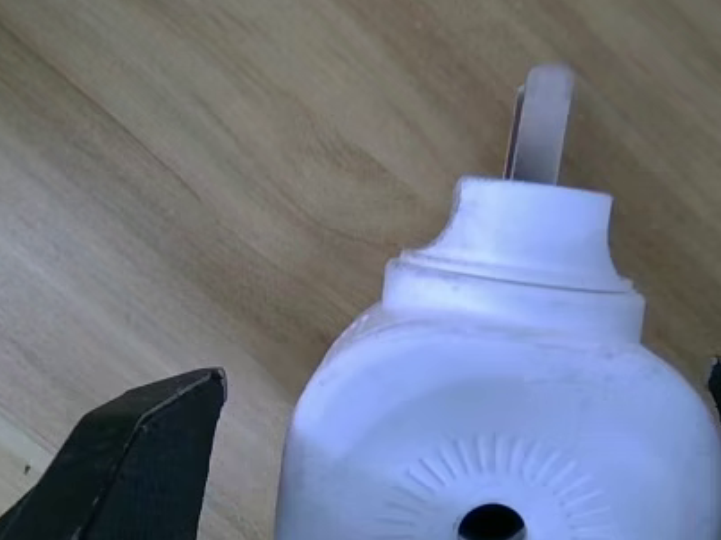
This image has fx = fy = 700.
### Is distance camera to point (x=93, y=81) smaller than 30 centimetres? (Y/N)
Y.

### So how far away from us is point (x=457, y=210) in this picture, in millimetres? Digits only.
92

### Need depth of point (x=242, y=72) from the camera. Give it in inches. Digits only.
4.6

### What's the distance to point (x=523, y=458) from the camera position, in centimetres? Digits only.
7.9

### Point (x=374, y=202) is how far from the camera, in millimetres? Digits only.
117

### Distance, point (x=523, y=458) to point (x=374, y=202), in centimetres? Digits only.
5.3

